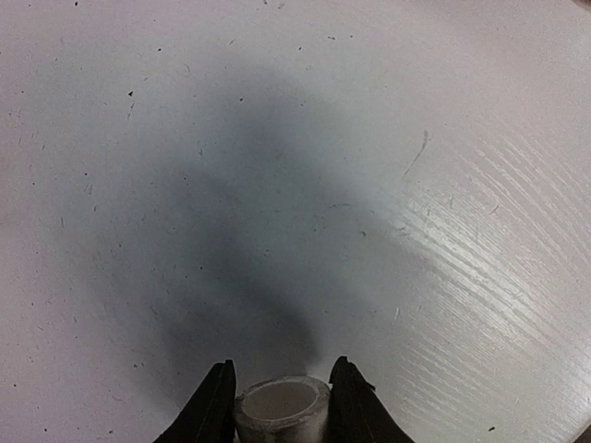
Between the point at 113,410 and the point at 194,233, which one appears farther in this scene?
the point at 113,410

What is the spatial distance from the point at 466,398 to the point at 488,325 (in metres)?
0.031

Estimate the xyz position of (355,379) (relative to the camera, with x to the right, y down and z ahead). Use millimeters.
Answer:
(19, 46, 78)

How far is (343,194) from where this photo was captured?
0.328ft

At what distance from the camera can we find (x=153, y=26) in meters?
0.117

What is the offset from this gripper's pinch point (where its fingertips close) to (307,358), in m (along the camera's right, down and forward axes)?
(0.007, 0.000, 0.012)

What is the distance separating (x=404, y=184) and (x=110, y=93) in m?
0.132

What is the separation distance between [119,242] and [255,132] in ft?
0.252

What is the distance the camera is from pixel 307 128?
102 millimetres

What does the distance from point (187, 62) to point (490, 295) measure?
5.62 inches

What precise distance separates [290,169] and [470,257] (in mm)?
67

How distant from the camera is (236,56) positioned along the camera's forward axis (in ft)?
0.352

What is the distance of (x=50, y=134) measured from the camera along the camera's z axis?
0.452 feet

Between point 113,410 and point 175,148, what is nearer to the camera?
point 175,148

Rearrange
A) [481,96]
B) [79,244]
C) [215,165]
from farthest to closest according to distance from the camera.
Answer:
[79,244] > [215,165] > [481,96]

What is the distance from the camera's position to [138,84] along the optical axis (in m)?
0.120

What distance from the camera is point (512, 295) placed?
86 millimetres

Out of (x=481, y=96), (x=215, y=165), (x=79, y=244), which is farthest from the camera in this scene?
(x=79, y=244)

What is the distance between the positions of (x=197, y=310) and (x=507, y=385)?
4.91 inches

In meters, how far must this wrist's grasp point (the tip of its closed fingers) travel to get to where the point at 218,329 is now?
0.035

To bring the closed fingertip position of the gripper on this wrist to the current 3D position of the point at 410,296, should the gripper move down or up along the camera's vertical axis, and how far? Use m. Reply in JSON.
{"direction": "up", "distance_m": 0.025}

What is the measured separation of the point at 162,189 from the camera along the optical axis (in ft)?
0.386

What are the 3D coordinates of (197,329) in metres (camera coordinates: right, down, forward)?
(-0.036, 0.045, 0.116)

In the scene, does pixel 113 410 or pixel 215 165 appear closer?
pixel 215 165

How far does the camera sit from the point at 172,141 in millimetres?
116

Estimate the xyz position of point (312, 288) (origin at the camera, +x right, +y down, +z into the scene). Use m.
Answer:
(0.008, 0.024, 0.104)

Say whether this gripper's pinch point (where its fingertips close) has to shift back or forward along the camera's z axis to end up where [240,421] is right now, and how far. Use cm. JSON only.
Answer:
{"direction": "back", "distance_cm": 2.1}
